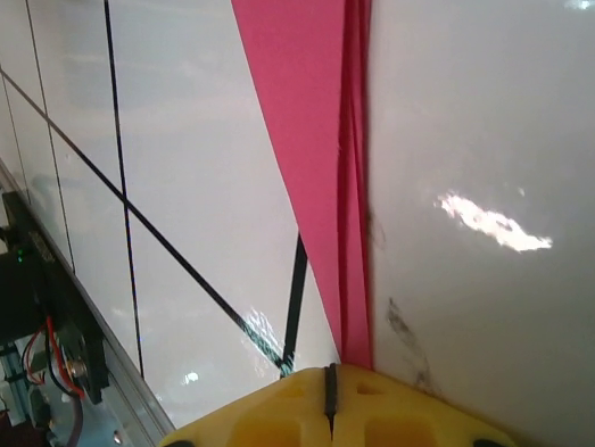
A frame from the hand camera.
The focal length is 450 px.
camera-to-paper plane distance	0.078 meters
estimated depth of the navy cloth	no navy cloth visible
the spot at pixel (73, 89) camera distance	0.190 meters
